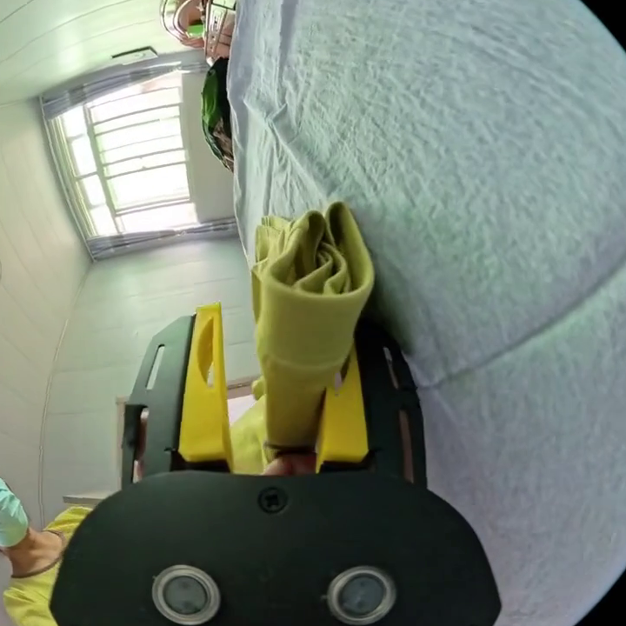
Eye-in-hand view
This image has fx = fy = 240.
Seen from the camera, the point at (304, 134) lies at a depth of 18.3 cm.
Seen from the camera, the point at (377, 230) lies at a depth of 12.2 cm.
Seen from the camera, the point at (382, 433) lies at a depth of 6.9 cm.
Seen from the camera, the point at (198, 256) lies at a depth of 371.8 cm.
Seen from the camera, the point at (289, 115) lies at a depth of 20.1 cm.
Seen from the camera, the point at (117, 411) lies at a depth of 192.8 cm.
